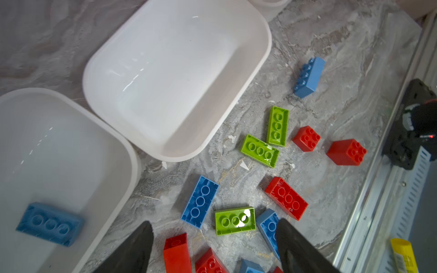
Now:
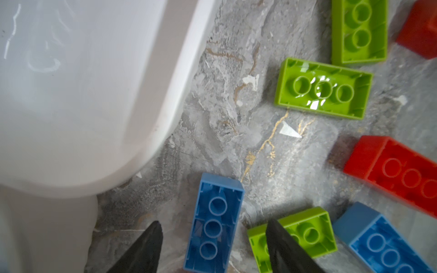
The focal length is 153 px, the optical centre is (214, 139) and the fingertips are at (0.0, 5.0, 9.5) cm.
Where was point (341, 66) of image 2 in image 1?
[268, 144]
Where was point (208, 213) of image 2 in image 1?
[199, 193]
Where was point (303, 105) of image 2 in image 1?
[252, 155]
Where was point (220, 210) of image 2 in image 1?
[205, 193]
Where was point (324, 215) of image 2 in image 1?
[252, 209]
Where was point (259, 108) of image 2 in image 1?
[233, 151]
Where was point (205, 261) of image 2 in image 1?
[191, 218]
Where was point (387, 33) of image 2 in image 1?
[287, 136]
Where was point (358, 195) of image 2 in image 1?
[270, 206]
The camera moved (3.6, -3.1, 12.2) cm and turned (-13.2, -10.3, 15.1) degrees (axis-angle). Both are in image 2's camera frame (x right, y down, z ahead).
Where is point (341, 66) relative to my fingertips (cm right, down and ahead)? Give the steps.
Same point in image 1: (268, 144)
Lens distortion: small
Without the rotation = (268, 144) rotated by (13.2, 10.3, -15.1) degrees = (298, 87)
Shift in x = 298 - 341 = -43 px
Pixels from centre = 298 - 214 = 84 px
Depth = (focal length * move right - pixels from centre * move ahead) / shift = (153 * 3.6 - 84 * 12.2) / (-43) = (550.8 - 1024.8) / (-43) = -474 / (-43) = 11.0 cm
Right of the camera ≈ 9.2 cm
Down from the camera ≈ -4.9 cm
From the fingertips = (right, down, depth) - fingertips = (9.2, -4.9, 11.0) - (0.0, 5.0, 9.5) = (9.2, -9.9, 1.5) cm
Between the fingers? no
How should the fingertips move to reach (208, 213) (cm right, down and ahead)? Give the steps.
Same point in image 1: (199, 193)
Lens distortion: small
Without the rotation = (199, 193) rotated by (13.2, 10.3, -15.1) degrees = (236, 155)
Shift in y = 155 - 213 = -58 px
Pixels from centre = 155 - 139 = 16 px
Depth = (focal length * move down - pixels from centre * move ahead) / shift = (153 * (-3.1) - 16 * 12.2) / (-58) = (-474.3 - 195.2) / (-58) = -669.5 / (-58) = 11.5 cm
Right of the camera ≈ -0.5 cm
Down from the camera ≈ 5.2 cm
From the fingertips = (right, down, depth) - fingertips = (-0.5, 5.2, 11.5) - (0.0, 5.0, 9.5) = (-0.5, 0.2, 2.0) cm
Between the fingers? no
